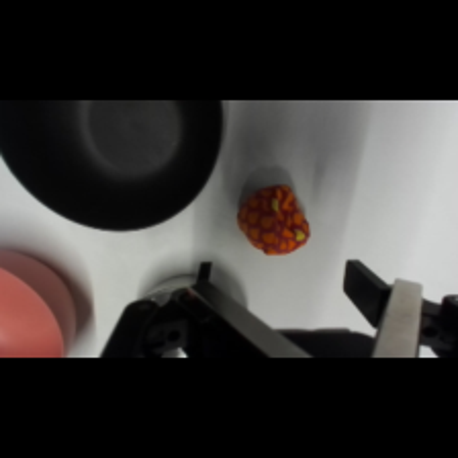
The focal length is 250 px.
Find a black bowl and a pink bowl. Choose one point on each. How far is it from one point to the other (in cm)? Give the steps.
Black bowl: at (99, 164), depth ≈ 24.0 cm
Pink bowl: at (54, 293), depth ≈ 24.2 cm
Gap in the image plane ≈ 13.4 cm
Depth gap = 24.2 - 24.0 = 0.2 cm
Total distance = √(gap in the image plane² + depth gap²) = √(13.4² + 0.2²) = 13.4 cm
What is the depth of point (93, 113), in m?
0.230
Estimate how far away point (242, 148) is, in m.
0.241
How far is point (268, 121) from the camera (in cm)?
23.5
